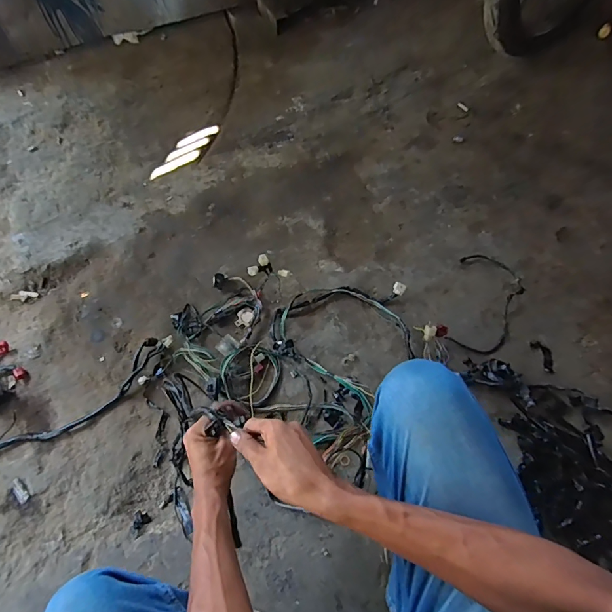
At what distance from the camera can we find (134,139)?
3.930 ft

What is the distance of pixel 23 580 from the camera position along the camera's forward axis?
2.102ft

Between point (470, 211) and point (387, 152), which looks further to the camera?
point (387, 152)

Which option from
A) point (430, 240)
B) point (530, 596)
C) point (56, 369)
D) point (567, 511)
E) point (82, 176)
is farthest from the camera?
point (82, 176)

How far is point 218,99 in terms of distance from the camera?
1275 mm

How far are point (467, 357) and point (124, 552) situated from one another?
0.781 m

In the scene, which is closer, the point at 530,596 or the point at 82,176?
the point at 530,596

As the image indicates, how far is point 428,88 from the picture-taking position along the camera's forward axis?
1.291 m

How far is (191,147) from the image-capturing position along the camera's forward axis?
118.2cm

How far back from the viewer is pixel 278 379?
2.739ft

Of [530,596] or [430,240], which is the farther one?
[430,240]

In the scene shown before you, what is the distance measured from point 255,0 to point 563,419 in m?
1.688

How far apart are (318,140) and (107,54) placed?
0.836 metres

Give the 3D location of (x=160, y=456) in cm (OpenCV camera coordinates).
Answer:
(-30.7, 31.8, 76.7)

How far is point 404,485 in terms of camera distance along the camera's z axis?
0.419 metres

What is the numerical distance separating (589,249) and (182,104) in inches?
49.48

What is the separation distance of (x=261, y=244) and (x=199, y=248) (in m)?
0.165

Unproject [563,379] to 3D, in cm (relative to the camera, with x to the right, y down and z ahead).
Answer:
(54.6, 16.0, 82.8)

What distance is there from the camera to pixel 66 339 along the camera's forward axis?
89.4 cm

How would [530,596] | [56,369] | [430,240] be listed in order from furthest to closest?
1. [430,240]
2. [56,369]
3. [530,596]

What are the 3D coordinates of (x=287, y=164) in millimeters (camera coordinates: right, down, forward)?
(-57, -415, 1155)

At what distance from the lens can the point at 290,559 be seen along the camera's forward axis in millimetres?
669

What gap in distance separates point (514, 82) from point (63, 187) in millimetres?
1395
